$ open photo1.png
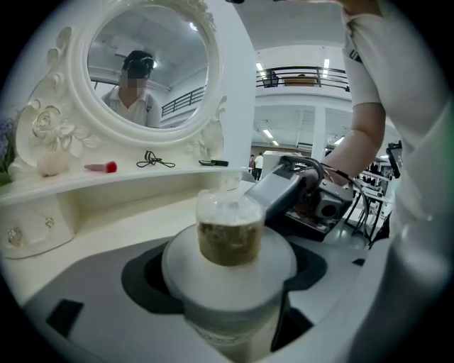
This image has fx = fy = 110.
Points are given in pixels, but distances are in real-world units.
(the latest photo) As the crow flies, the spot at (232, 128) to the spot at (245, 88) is 34.6 cm.
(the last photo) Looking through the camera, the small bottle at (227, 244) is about 6.3 cm away.
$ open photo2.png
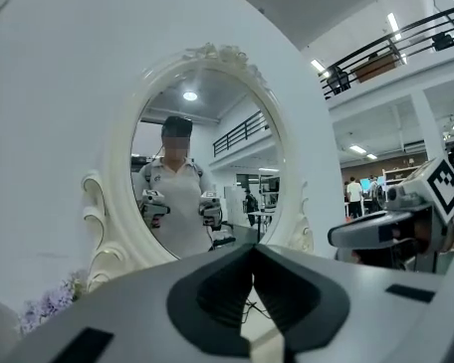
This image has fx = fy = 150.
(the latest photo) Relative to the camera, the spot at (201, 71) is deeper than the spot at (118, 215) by 13.3 cm.
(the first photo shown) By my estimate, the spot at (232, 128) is 57.5 cm from the camera.
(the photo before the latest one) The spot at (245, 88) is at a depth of 59.7 cm.
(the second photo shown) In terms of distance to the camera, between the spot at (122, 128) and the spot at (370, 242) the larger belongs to the spot at (122, 128).
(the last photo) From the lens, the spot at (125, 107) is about 27.6 cm away.
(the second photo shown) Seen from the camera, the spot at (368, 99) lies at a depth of 168.6 cm.
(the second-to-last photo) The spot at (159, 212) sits 20.0 cm from the camera.
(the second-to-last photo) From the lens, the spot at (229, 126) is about 54.4 cm away.
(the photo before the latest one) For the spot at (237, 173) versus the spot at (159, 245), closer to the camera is the spot at (159, 245).
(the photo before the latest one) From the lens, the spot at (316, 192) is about 10.5 cm away.
